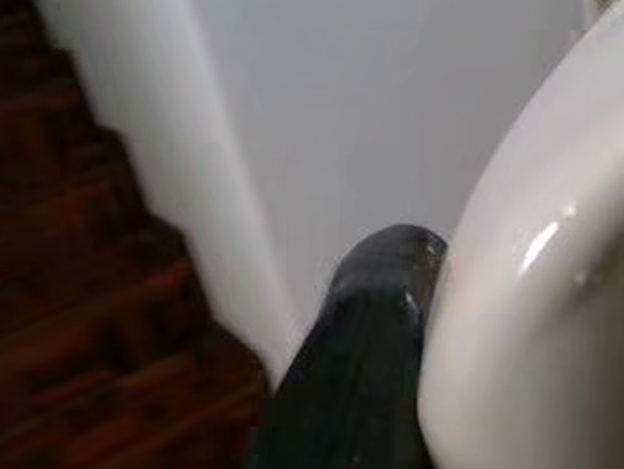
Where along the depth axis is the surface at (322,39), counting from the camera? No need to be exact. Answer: 85 cm
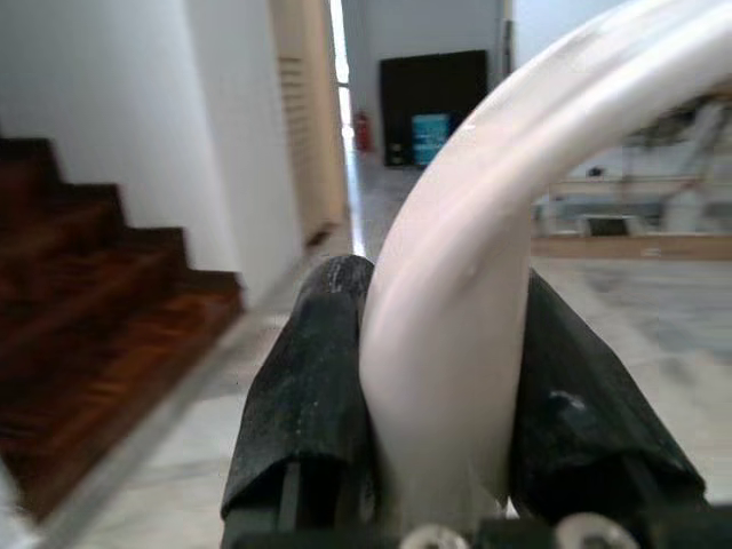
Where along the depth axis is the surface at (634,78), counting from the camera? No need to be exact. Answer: 6 cm
